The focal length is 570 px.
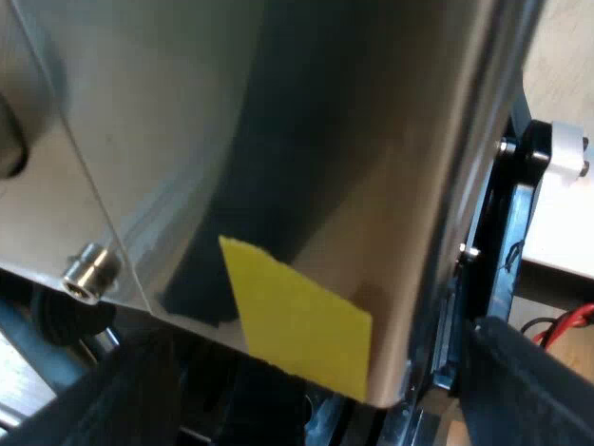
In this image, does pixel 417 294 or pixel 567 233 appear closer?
pixel 417 294

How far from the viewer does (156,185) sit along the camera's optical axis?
0.268 ft

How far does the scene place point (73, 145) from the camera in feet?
0.272

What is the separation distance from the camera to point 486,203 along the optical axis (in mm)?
190

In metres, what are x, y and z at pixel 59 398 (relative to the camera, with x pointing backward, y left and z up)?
(-0.089, 0.037, -0.027)

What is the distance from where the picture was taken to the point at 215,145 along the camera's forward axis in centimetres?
7.2

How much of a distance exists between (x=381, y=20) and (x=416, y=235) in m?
0.025

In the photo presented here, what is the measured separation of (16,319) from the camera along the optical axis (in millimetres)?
177

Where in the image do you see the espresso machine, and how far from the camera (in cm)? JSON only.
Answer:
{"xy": [275, 139], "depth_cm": 6.7}

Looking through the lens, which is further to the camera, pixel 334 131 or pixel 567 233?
pixel 567 233

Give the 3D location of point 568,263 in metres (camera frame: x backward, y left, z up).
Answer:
(-0.175, -0.082, -0.012)

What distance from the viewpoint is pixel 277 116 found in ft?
0.214

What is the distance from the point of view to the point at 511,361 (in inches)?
3.71

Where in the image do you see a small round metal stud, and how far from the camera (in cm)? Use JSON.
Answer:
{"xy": [90, 269], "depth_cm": 9.9}

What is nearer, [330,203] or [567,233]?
[330,203]

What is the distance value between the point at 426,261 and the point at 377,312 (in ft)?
0.038

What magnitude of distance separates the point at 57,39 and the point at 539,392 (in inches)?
3.21

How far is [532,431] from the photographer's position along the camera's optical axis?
8.6cm
